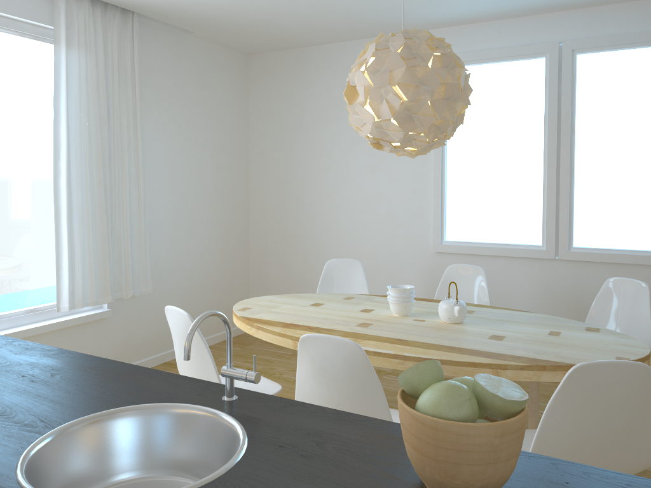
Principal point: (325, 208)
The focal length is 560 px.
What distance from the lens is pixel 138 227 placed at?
166 inches

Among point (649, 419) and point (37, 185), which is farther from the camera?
point (37, 185)

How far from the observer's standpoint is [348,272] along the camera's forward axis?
162 inches

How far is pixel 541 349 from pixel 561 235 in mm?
1870

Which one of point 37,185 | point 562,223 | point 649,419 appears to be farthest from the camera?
point 562,223

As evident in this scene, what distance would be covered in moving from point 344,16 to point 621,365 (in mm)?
3240

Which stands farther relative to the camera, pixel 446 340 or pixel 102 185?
pixel 102 185

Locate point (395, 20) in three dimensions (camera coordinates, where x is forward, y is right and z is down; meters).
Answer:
(4.32, 0.53, -1.44)

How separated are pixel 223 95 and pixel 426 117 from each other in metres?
2.96

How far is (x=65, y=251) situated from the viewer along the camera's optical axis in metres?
3.68

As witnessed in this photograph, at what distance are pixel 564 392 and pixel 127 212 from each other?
3242 millimetres

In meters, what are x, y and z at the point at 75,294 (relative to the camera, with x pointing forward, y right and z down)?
(3.74, -1.66, 0.57)

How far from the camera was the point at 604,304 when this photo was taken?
3341 millimetres

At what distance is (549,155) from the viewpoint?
13.5 ft

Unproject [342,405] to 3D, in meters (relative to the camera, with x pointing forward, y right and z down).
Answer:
(2.05, 0.06, 0.72)

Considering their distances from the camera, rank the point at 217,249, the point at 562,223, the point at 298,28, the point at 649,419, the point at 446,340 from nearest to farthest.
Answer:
the point at 649,419
the point at 446,340
the point at 562,223
the point at 298,28
the point at 217,249

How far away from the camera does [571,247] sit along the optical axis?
13.4ft

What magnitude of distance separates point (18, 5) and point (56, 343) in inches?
84.9

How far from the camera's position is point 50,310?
374 centimetres

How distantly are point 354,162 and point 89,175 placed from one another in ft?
7.15

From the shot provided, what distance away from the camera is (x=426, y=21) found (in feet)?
14.2

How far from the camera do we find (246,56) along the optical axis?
17.8 feet

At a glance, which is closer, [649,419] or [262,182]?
[649,419]
